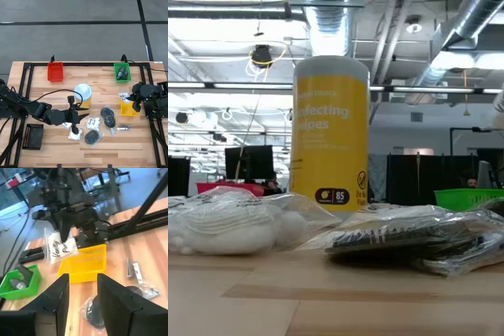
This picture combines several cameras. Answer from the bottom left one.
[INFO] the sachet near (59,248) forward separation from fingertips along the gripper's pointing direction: 25.8 cm
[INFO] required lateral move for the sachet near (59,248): Left
